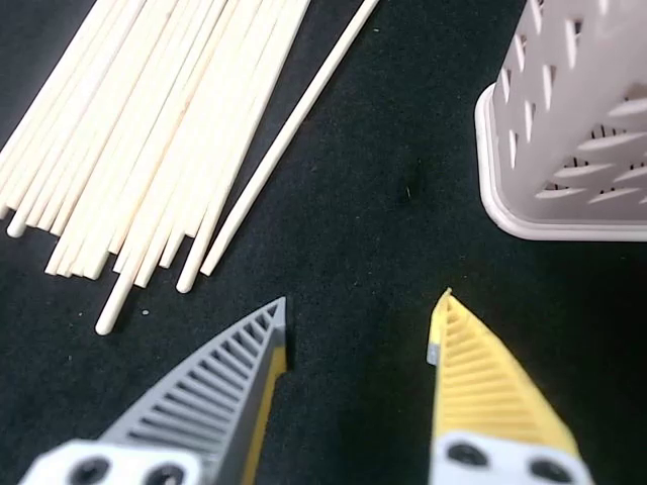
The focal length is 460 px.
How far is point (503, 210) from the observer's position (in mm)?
172

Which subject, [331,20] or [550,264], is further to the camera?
[331,20]

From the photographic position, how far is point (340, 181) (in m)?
0.188

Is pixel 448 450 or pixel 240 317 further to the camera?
pixel 240 317

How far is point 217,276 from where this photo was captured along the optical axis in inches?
7.05

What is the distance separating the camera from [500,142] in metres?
0.171

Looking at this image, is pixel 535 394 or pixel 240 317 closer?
pixel 535 394

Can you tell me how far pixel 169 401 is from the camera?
3.62 inches

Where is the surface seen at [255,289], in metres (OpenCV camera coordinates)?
(-0.022, 0.020, 0.176)

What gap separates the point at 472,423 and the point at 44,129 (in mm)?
212

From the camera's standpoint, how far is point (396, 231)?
178mm

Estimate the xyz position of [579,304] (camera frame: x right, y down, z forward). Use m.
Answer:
(0.094, 0.024, 0.163)

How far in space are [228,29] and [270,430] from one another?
178 millimetres

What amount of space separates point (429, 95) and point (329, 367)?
4.79 inches

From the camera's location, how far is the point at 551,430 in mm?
84

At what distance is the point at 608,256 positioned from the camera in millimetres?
168

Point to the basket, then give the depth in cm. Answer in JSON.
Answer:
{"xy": [577, 131], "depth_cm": 12.2}
